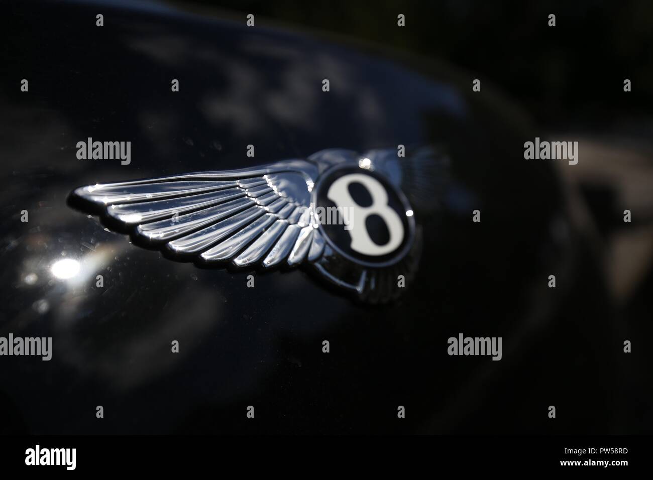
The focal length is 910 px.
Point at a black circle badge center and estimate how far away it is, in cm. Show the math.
Pixel: (363, 217)
Endpoints: (324, 175), (402, 257)
Span in pixels = √((402 - 324)² + (257 - 175)²) = 113 px
True span ≈ 3.9 cm
Depth = focal length · true span / span in pixels = 910 · 3.9 / 113 = 31.4 cm
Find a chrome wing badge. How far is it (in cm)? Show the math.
Pixel: (276, 220)
Endpoints: (69, 199), (414, 230)
Span in pixels = √((414 - 69)² + (230 - 199)²) = 346 px
True span ≈ 11.4 cm
Depth = focal length · true span / span in pixels = 910 · 11.4 / 346 = 30.0 cm
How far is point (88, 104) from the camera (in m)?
0.292
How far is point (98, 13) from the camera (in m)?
0.320
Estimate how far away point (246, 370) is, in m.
0.283
